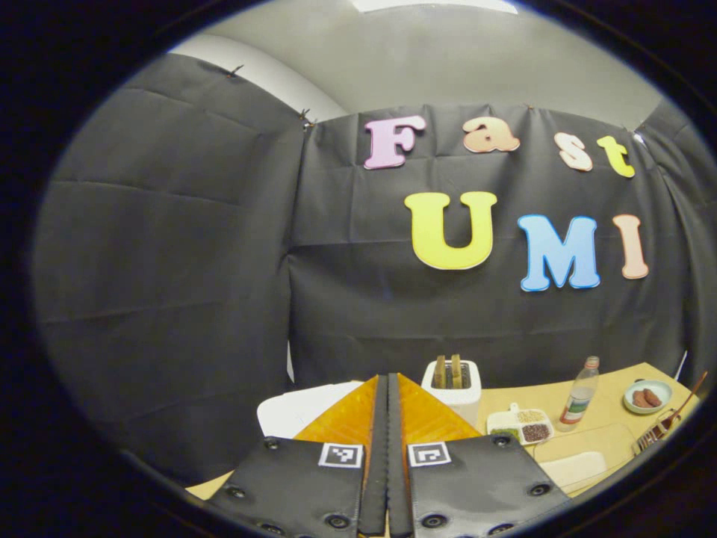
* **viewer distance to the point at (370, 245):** 93.4 centimetres.
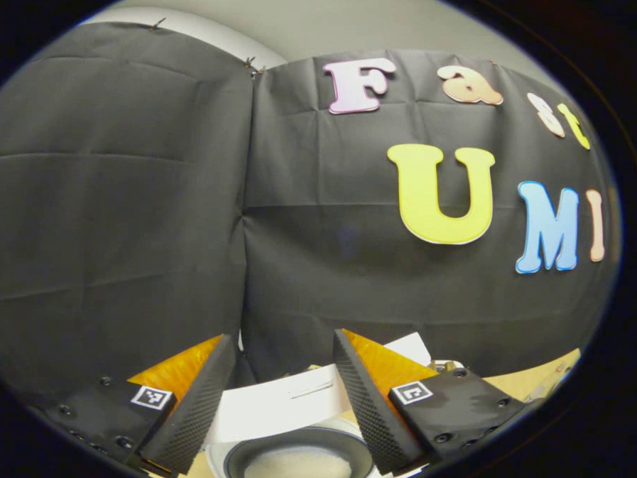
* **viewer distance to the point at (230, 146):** 58.2 centimetres.
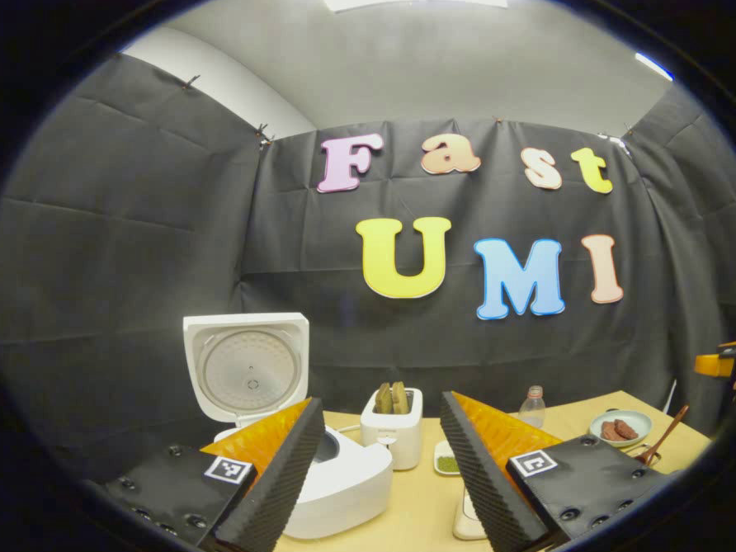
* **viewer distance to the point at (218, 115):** 92.1 centimetres.
